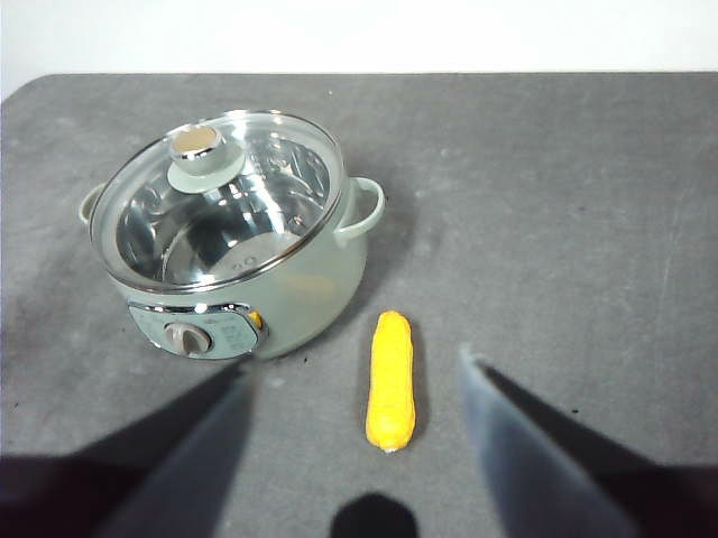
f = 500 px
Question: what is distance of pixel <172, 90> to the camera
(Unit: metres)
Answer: 0.868

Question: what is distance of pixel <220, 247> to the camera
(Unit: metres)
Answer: 0.578

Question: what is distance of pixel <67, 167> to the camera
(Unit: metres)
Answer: 0.762

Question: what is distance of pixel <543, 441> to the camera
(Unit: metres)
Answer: 0.088

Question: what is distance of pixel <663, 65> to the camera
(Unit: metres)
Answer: 0.697

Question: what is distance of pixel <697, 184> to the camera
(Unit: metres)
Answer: 0.565

